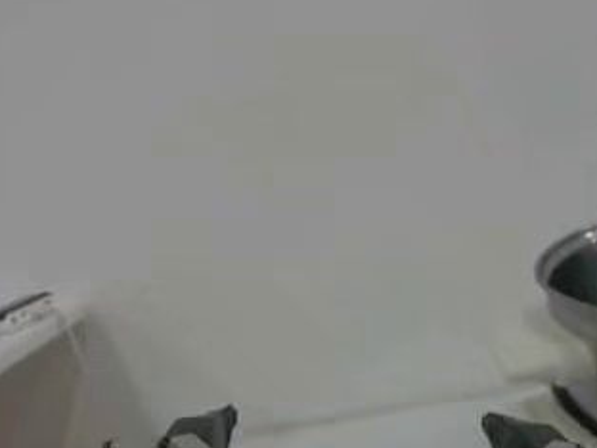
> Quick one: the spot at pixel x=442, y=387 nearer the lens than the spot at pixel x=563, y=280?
No
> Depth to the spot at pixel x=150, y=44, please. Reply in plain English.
The camera sees the spot at pixel x=150, y=44 at a depth of 714 millimeters.
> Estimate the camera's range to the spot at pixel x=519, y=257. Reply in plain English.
The spot at pixel x=519, y=257 has a depth from the camera of 679 millimeters.
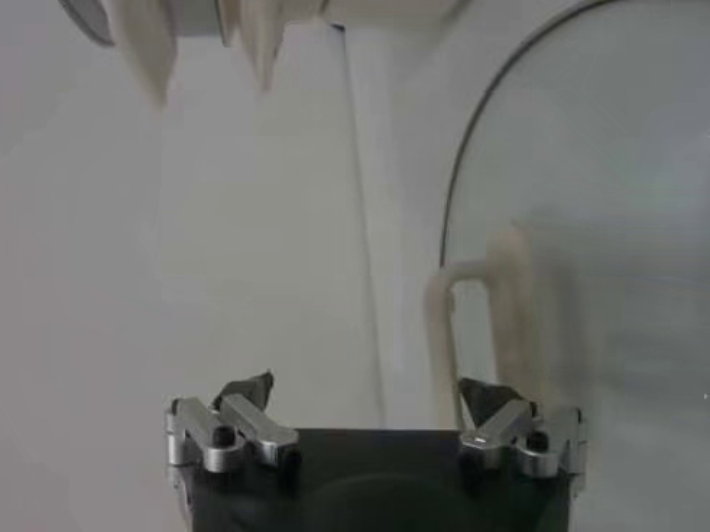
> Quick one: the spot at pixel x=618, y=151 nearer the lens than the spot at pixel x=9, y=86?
Yes
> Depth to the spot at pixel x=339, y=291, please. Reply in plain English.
The camera sees the spot at pixel x=339, y=291 at a depth of 586 millimeters.
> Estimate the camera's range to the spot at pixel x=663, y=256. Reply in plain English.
The spot at pixel x=663, y=256 has a depth from the camera of 183 millimeters.
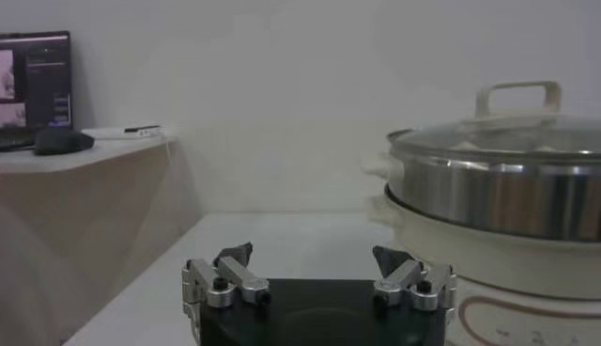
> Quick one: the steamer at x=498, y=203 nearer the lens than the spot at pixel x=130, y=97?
Yes
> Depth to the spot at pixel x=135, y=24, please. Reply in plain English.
The camera sees the spot at pixel x=135, y=24 at a depth of 728 millimeters.
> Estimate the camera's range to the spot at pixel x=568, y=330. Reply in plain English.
The spot at pixel x=568, y=330 has a depth from the camera of 262 millimeters.
